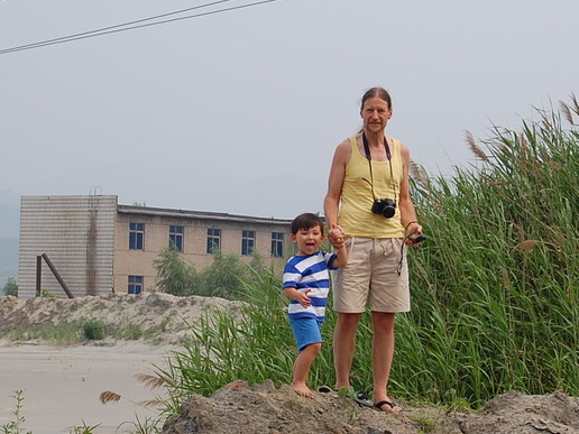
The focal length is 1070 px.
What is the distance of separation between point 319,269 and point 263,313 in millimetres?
2426

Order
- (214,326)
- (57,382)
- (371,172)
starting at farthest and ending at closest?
(57,382), (214,326), (371,172)

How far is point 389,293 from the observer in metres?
6.60

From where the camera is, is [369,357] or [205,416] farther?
[369,357]

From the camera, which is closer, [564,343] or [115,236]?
[564,343]

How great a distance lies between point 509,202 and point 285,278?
2690mm

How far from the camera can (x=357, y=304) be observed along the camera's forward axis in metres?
6.59

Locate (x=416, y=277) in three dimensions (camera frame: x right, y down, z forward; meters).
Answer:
(0.98, 0.47, 8.28)

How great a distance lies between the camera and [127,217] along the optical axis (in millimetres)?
45935

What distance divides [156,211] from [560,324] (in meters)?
40.1

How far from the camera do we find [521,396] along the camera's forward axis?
637cm

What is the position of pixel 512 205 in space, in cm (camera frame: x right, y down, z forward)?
(179, -9, 860)

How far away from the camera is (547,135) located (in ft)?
29.7

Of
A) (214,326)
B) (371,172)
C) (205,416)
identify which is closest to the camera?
(205,416)

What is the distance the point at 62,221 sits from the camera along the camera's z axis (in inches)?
1776

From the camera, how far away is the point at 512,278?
7872 mm

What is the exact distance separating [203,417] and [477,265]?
3.08 metres

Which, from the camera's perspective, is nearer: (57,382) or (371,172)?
(371,172)

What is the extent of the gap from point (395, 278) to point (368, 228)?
355 mm

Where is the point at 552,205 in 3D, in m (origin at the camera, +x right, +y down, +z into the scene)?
(2.04, -0.09, 8.30)

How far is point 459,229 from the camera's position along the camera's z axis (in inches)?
329

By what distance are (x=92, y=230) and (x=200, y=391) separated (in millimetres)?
37044

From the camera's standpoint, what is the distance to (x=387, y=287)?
660 centimetres
